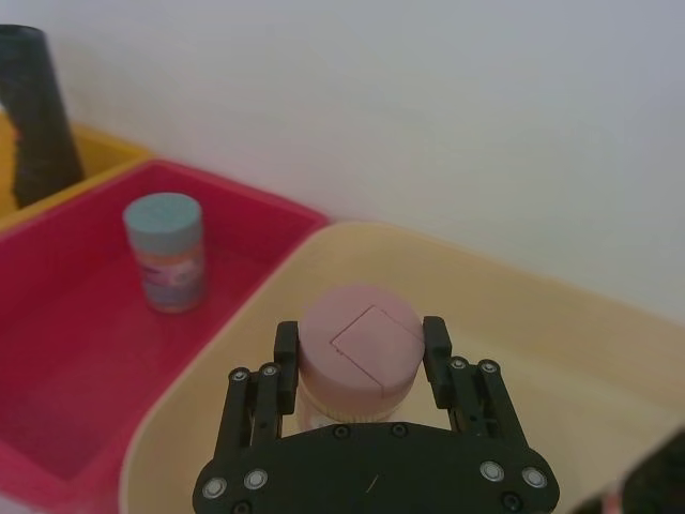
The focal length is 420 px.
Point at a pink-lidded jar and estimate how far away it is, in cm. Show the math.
Location: (359, 344)
Opposite edges: (300, 354), (422, 350)
Size in pixels = sqrt((422 - 300)**2 + (354 - 350)**2) = 122 px
Physical size ~ 4.7 cm
Distance = focal length * physical size / size in pixels = 420 * 4.7 / 122 = 16.2 cm
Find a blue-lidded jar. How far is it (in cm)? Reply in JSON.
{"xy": [165, 251], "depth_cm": 27.5}
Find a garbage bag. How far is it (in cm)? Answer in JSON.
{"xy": [36, 118], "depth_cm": 31.3}
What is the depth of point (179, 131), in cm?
35.9
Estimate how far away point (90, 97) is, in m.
0.38
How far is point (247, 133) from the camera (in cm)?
33.0
